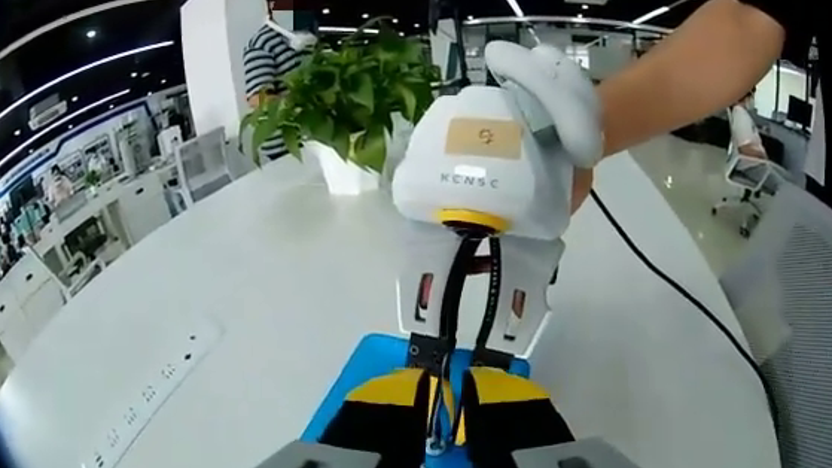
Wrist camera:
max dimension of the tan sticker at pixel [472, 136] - 0.024m
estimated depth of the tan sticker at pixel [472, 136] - 0.102m
